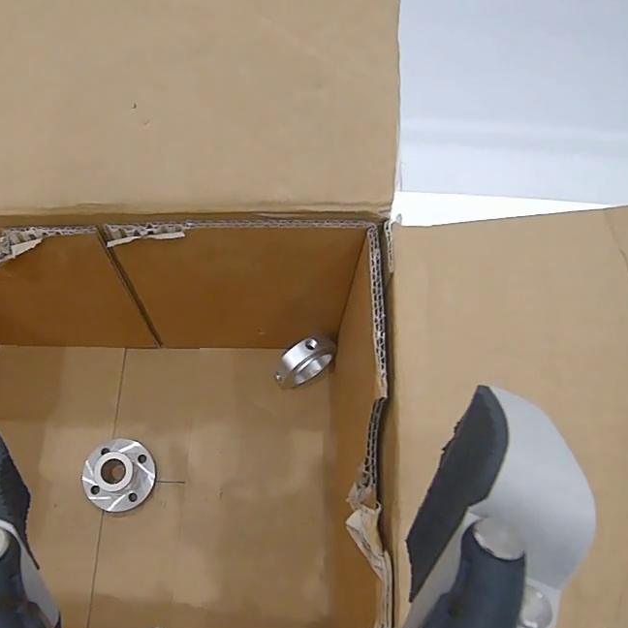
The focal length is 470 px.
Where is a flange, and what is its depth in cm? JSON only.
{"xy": [117, 476], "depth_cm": 36.2}
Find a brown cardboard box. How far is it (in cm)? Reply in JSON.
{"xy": [181, 145], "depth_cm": 23.4}
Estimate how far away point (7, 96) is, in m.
0.24
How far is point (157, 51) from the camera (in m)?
0.23
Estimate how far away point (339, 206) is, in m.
0.23
